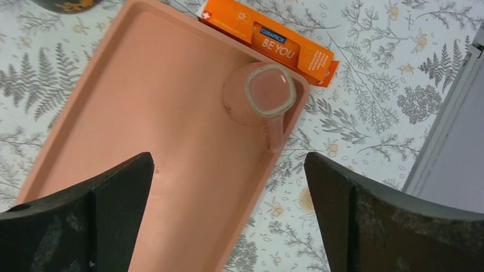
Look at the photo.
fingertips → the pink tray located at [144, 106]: 19.2 centimetres.
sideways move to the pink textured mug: Right 2.5 centimetres.
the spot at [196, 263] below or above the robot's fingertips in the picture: Below.
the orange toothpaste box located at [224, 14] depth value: 29.9 centimetres.
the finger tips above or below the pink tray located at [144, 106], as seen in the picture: Below.
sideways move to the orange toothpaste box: Left 0.5 centimetres.
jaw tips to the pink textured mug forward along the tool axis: 9.0 centimetres.
